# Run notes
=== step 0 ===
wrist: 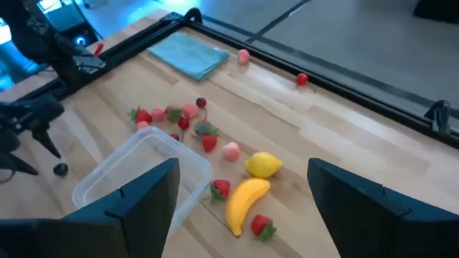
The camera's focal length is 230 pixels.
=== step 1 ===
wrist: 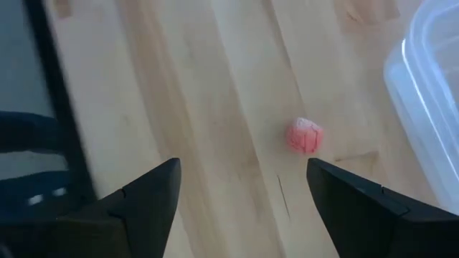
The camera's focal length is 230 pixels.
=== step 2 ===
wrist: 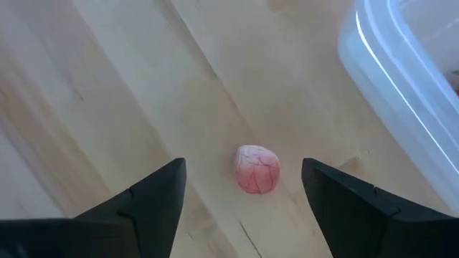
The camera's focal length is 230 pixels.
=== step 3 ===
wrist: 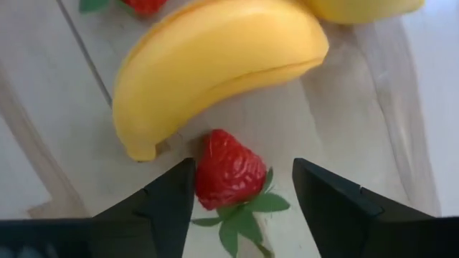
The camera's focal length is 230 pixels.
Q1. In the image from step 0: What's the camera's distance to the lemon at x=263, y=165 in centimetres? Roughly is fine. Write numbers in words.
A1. Thirty-nine centimetres.

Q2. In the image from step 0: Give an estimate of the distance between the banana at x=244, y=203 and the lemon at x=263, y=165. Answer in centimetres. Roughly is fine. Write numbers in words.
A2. Seven centimetres.

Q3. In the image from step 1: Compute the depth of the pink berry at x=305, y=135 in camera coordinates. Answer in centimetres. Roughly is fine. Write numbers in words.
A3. Sixteen centimetres.

